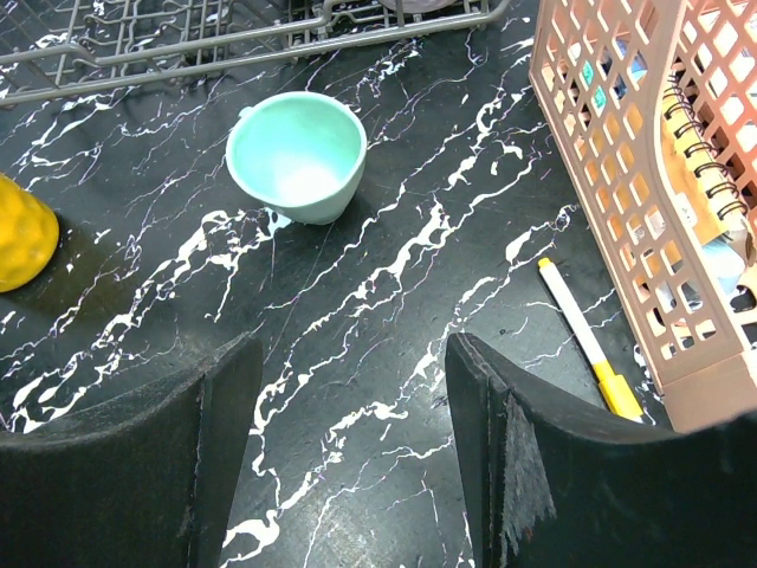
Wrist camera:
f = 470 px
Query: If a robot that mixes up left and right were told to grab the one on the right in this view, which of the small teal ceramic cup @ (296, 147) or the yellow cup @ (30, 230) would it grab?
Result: the yellow cup
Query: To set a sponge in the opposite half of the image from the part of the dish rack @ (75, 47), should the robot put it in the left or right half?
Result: right
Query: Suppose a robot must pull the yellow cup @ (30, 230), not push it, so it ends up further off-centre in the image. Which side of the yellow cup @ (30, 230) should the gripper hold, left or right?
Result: left
